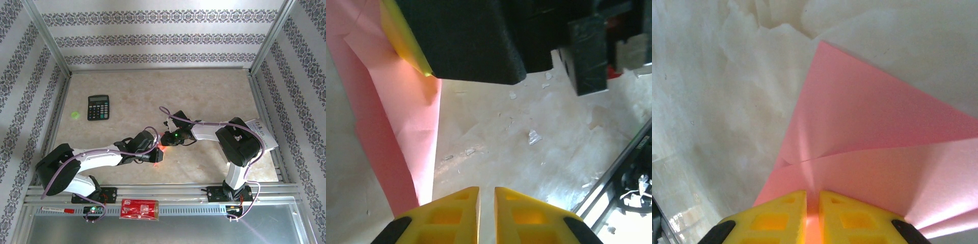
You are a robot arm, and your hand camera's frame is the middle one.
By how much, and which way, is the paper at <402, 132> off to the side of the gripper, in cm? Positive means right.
-4.7

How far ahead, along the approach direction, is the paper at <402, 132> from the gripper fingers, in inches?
1.1

